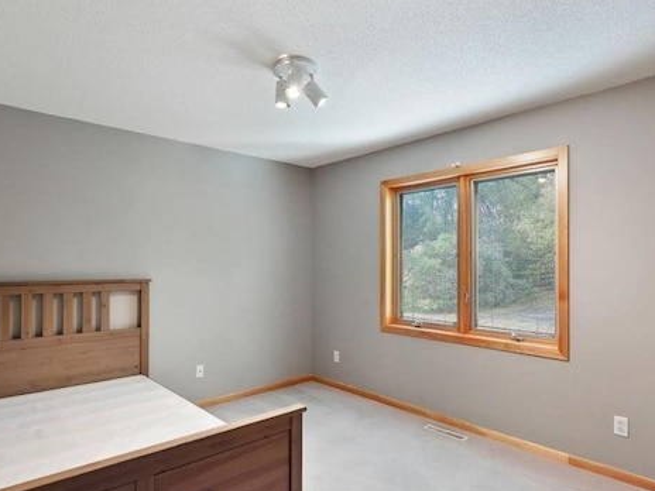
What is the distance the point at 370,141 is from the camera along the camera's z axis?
3.83m

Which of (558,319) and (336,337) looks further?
(336,337)

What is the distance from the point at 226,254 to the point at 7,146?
1.88 m

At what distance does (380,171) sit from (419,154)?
17.3 inches

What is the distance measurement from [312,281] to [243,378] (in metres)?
1.31

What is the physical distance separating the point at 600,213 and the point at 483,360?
1292mm

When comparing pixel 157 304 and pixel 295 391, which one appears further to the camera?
pixel 295 391

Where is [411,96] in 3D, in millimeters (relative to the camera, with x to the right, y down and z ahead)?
(526, -946, 2822)

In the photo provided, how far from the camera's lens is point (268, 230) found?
437cm

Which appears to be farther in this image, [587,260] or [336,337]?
[336,337]

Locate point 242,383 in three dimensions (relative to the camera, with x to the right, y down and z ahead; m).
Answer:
(-0.84, 1.35, 4.06)

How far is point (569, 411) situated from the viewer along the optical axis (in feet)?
9.39

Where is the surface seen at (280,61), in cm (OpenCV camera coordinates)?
(-25, -96, 227)

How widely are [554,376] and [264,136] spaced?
2.81 m

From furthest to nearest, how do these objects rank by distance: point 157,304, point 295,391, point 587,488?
point 295,391
point 157,304
point 587,488

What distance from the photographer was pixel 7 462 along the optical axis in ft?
5.63

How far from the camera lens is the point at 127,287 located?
3236mm

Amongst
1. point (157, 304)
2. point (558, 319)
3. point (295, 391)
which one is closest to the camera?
point (558, 319)

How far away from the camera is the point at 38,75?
2.39m

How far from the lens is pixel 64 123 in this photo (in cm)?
307

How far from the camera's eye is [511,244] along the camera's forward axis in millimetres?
3305

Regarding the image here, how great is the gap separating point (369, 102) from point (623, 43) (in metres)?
1.34

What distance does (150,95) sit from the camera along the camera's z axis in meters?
2.70
